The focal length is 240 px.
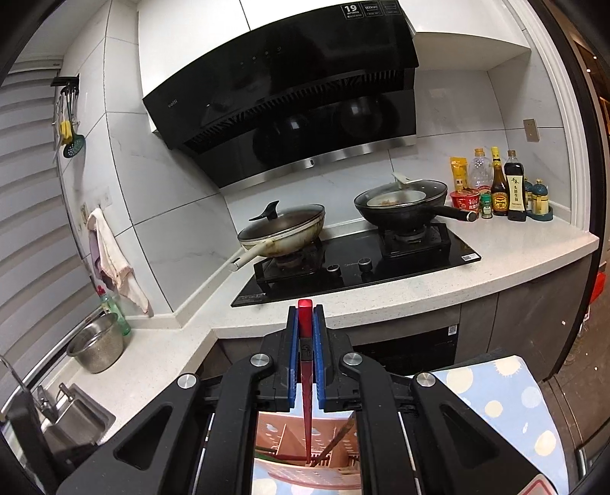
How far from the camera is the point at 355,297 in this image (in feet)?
1.887

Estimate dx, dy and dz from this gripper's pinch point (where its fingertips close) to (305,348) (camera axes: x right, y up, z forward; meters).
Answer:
(-0.002, -0.010, -0.017)

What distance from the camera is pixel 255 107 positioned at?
0.654 metres

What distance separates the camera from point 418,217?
0.623 meters

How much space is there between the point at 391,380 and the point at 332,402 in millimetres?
21

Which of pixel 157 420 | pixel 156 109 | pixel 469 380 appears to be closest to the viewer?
pixel 157 420

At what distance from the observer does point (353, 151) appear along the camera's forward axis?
0.862m

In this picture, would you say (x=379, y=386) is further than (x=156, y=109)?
No

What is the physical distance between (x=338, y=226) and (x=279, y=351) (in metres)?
0.979

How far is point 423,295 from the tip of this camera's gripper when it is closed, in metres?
0.451

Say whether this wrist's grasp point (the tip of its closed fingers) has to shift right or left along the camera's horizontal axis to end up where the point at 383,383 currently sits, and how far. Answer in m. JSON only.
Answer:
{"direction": "right", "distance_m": 0.024}

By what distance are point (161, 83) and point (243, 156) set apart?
46.1 centimetres

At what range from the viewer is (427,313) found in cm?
50.2

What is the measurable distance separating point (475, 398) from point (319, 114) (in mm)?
916

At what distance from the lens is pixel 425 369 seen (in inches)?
22.94

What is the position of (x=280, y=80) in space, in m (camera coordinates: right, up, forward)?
(-0.078, 0.514, 0.550)

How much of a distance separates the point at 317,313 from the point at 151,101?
0.898 m

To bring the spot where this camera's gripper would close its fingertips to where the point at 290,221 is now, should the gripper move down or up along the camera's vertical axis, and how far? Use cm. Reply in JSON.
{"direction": "up", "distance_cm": 14.8}

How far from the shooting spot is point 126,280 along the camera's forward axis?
1.998ft

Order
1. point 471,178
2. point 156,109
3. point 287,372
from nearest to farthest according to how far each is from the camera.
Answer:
point 287,372 < point 156,109 < point 471,178

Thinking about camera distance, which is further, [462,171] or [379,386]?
[462,171]

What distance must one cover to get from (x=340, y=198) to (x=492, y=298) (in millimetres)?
732

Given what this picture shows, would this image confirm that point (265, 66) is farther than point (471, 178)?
No

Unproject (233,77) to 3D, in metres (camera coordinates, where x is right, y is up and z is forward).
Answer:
(-0.220, 0.536, 0.535)

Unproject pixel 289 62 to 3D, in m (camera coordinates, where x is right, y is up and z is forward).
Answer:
(-0.050, 0.554, 0.504)

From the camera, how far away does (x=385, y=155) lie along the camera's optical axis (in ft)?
2.951

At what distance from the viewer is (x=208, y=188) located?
3.175 feet
